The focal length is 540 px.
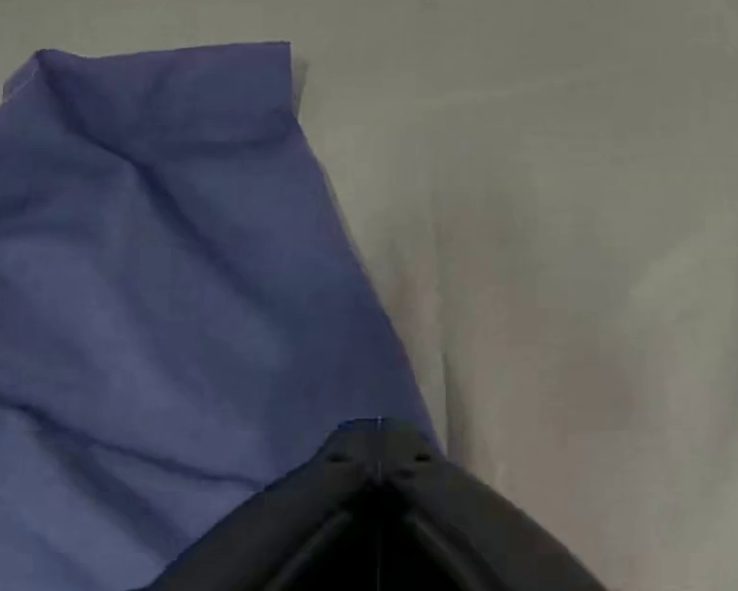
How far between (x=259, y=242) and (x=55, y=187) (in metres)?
0.10

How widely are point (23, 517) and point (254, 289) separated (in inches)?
4.61

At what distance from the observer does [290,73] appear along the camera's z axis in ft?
0.71

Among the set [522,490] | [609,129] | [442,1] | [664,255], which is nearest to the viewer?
[522,490]

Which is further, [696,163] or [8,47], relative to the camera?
[8,47]

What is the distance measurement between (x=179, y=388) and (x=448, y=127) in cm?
13.7

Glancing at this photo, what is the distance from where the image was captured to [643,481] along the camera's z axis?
0.486 ft

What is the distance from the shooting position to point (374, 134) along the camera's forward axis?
20.3 cm

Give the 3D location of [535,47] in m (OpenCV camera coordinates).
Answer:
(0.075, -0.109, 0.218)

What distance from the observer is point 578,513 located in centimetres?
14.7

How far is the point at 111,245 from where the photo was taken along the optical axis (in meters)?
0.19

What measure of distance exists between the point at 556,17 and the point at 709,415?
19.0cm

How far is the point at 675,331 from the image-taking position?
164 millimetres

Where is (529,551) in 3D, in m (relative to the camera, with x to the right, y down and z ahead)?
(0.022, 0.037, 0.070)

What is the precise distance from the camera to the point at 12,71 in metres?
0.23

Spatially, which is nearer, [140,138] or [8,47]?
[140,138]

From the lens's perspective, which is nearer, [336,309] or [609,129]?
[336,309]

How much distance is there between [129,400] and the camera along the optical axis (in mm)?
173

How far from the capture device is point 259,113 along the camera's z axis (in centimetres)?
21.0

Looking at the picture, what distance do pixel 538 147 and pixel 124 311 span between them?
0.542 feet

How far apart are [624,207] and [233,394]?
15.1 centimetres

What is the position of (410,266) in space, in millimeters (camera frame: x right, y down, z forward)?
(14, -9, 181)

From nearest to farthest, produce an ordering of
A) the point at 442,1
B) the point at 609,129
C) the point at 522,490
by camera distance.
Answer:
the point at 522,490, the point at 609,129, the point at 442,1
